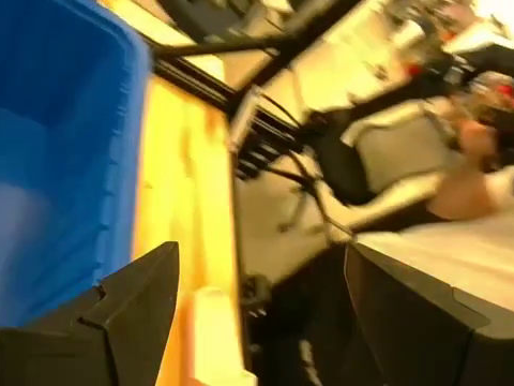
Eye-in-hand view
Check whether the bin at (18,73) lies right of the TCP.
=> nope
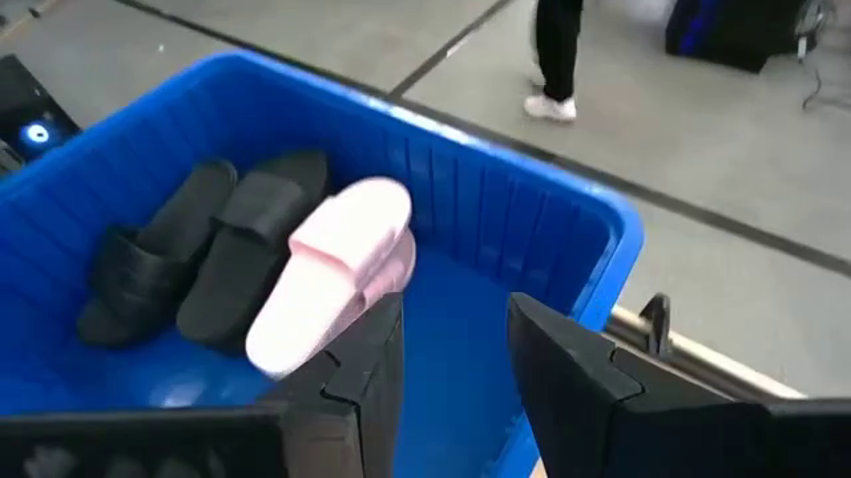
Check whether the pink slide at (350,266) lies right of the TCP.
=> nope
